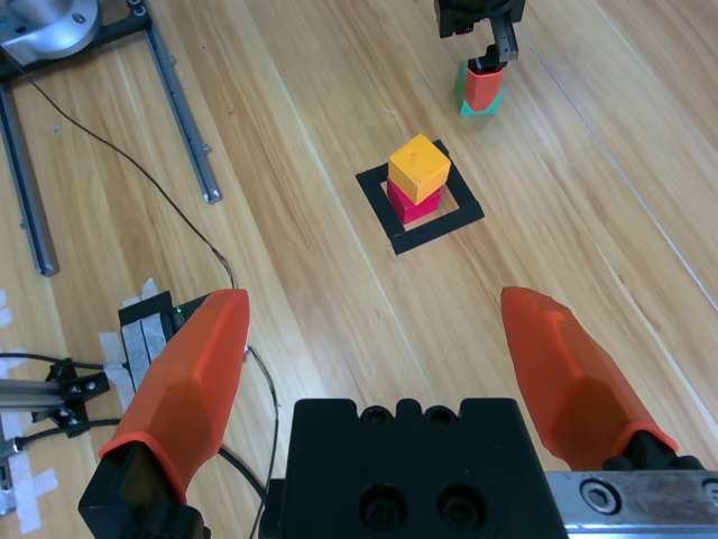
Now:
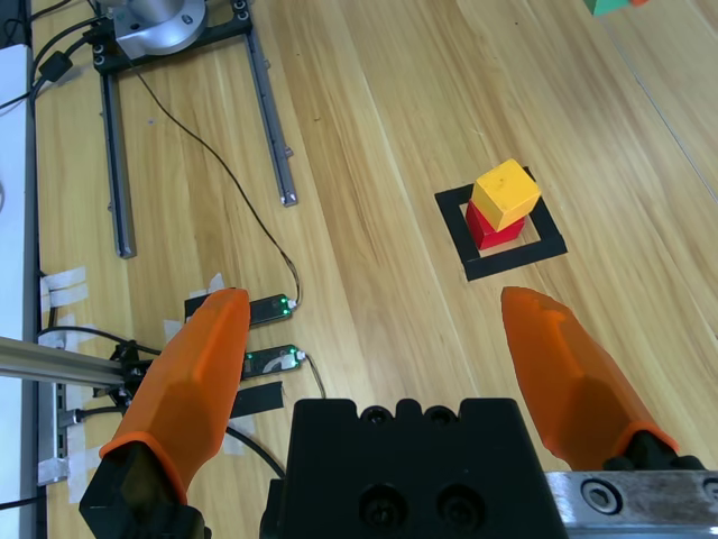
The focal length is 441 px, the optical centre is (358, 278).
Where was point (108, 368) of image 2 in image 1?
[45, 390]
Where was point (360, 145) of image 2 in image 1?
[278, 134]
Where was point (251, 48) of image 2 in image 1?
[154, 45]
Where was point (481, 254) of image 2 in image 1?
[406, 228]
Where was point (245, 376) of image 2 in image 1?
hidden
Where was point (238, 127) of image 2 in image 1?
[151, 128]
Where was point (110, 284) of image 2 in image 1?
[35, 304]
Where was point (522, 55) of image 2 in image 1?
[424, 32]
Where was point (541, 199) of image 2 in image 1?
[455, 169]
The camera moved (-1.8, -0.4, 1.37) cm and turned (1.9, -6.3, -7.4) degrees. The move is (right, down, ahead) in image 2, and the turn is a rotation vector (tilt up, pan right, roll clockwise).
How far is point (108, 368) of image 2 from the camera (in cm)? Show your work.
In image 1: (45, 390)
Lens distortion: small
Corrected for the turn = (45, 390) rotated by (-1.9, 6.3, 7.4) degrees = (99, 362)
Parallax in x = 99 - 108 = -9 px, too small to triangulate
Depth by eye ~ 39.3 cm
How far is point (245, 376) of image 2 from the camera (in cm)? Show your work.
In image 1: hidden, so can't triangulate
Depth by eye ~ 41.6 cm
